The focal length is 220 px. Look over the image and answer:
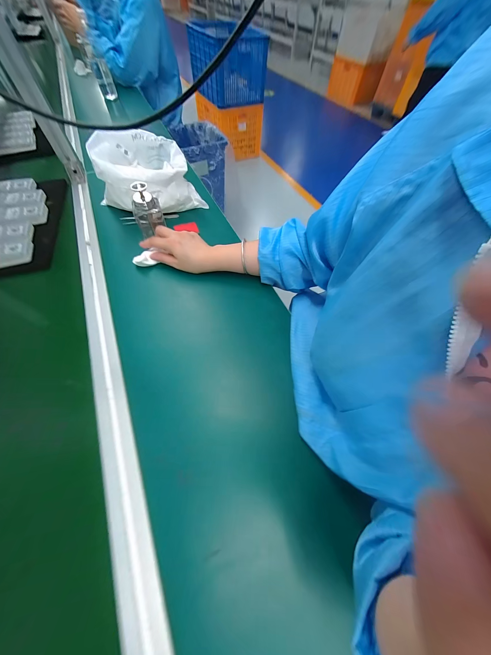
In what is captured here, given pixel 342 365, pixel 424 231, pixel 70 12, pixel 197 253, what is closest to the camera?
pixel 424 231

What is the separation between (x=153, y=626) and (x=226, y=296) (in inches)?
17.11

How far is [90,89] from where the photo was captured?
1.100 m

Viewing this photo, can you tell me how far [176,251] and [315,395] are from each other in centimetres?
35.1

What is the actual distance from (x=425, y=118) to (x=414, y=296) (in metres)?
0.131

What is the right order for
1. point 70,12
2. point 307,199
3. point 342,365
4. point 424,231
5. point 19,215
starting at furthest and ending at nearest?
point 307,199
point 70,12
point 19,215
point 342,365
point 424,231

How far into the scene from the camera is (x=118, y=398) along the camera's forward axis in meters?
0.323

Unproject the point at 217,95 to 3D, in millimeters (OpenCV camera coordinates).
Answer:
(-261, -2165, 2049)

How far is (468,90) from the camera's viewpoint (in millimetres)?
140

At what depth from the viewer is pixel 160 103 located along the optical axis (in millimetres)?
1167

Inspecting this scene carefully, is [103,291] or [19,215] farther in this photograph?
[19,215]

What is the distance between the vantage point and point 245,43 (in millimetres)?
1830

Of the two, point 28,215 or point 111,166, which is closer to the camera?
point 111,166

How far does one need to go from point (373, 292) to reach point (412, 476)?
0.161 meters

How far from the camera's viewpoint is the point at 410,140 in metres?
0.171

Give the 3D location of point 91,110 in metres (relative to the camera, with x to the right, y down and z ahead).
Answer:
(-0.821, -1.156, 1.166)

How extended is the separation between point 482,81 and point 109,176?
1.760 ft

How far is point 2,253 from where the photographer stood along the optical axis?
420 mm

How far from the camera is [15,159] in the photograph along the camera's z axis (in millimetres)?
645

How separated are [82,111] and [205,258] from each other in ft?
4.822

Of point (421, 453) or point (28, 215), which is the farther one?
point (28, 215)

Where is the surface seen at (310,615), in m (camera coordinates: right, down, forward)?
(0.084, 0.375, 0.285)

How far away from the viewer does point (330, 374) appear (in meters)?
0.256
